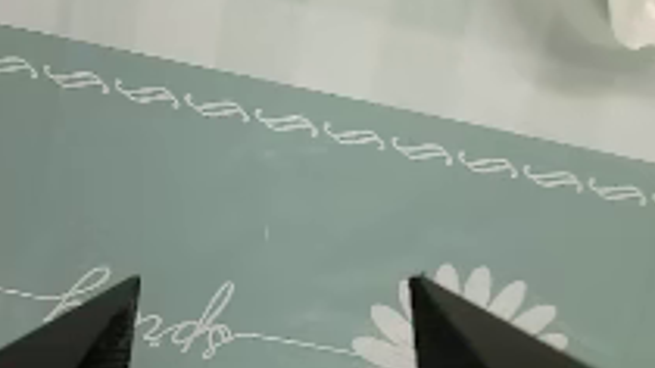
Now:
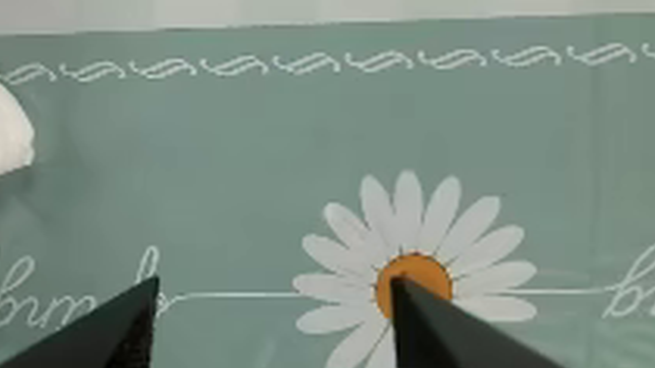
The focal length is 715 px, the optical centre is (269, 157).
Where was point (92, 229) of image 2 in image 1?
[178, 255]
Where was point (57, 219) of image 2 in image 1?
[147, 239]
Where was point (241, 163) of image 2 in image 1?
[334, 227]
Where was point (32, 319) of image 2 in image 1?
hidden
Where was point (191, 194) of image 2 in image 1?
[280, 245]
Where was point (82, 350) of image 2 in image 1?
on the gripper
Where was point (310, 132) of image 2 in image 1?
[405, 213]
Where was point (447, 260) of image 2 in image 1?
hidden
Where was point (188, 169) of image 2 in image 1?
[284, 222]
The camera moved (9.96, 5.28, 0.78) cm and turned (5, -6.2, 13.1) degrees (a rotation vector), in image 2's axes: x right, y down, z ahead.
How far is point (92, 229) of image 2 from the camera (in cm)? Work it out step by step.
Same point in image 1: (178, 255)
Lens distortion: small
Corrected for the turn = (178, 255) rotated by (-5, 6.2, -13.1) degrees = (286, 328)
Disparity in x = 286 - 92 = 194 px
Pixels from centre = 286 - 269 = 17 px
Depth = (focal length * move right - pixels from centre * move ahead) / disparity = (715 * 9.96 - 17 * 0.78) / 194 = (7121.4 - 13.26) / 194 = 7108.14 / 194 = 36.6 cm
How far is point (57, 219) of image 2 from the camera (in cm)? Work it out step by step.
Same point in image 1: (147, 239)
Lens distortion: small
Corrected for the turn = (147, 239) rotated by (-5, 6.2, -13.1) degrees = (252, 318)
Disparity in x = 252 - 57 = 195 px
Pixels from centre = 252 - 269 = -17 px
Depth = (focal length * move right - pixels from centre * move ahead) / disparity = (715 * 9.96 - (-17) * 0.78) / 195 = (7121.4 - (-13.26)) / 195 = 7134.66 / 195 = 36.6 cm
